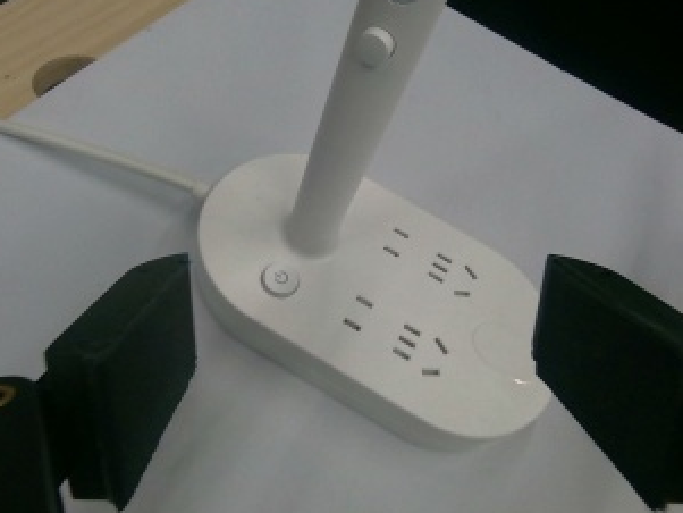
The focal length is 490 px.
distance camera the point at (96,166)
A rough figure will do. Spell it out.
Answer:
Twenty-five centimetres.
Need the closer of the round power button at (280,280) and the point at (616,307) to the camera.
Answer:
The point at (616,307).
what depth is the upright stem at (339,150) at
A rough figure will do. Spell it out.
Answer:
Seventeen centimetres.
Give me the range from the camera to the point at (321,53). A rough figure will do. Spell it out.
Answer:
Thirty-four centimetres.
